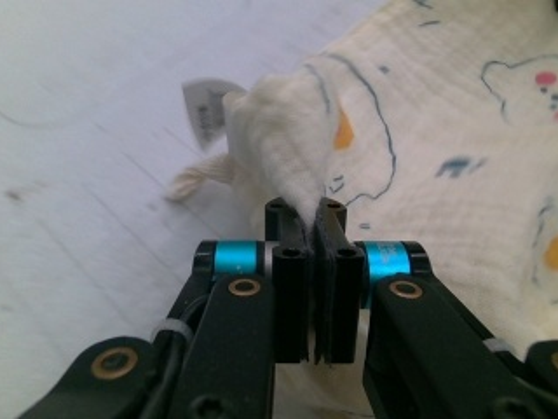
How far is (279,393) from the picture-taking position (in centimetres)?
9.0

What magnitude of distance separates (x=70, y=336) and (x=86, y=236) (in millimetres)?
34

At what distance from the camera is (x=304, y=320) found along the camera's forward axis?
8.1cm

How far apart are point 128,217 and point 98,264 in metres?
0.019

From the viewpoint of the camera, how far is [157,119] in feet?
0.521

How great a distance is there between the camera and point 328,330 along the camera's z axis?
0.263ft

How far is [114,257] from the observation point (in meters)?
0.126

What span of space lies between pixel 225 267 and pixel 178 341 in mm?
23

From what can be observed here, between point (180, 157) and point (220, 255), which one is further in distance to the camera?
point (180, 157)

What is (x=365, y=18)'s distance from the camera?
0.194m

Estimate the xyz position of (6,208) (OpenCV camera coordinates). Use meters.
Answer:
(-0.099, 0.000, 0.133)

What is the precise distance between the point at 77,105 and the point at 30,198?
0.158 feet

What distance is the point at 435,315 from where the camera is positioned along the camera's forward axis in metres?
0.065

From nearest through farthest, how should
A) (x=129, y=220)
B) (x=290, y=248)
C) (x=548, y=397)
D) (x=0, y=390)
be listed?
1. (x=548, y=397)
2. (x=290, y=248)
3. (x=0, y=390)
4. (x=129, y=220)

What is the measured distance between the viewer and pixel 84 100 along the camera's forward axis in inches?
6.40

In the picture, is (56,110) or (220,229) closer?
(220,229)

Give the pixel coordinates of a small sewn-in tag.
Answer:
(206, 107)

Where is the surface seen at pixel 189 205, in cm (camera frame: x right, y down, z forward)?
(-3.3, -0.2, 13.8)
